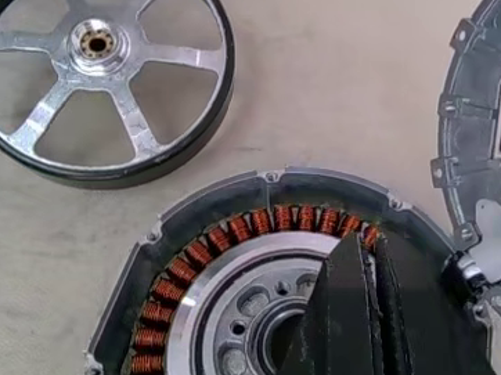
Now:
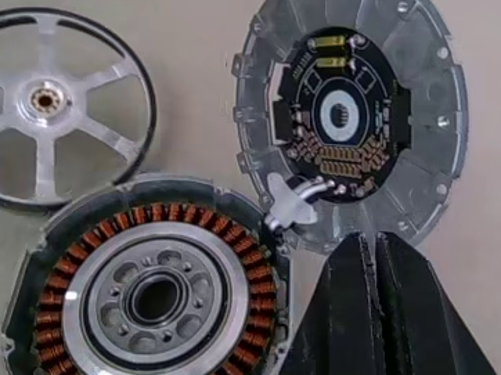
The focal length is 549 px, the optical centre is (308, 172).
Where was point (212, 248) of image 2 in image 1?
hidden
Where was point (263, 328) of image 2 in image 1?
out of view
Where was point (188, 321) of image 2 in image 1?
out of view
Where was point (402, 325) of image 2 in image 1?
on the gripper
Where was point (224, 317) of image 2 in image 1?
out of view
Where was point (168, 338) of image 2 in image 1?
out of view
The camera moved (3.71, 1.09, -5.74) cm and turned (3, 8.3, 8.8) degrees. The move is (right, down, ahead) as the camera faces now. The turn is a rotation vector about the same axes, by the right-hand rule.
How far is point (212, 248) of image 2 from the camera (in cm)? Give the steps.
In image 1: hidden, so can't triangulate
Estimated depth ≈ 17.8 cm
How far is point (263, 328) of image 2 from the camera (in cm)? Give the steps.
In image 1: out of view, so can't triangulate
Estimated depth ≈ 16.8 cm
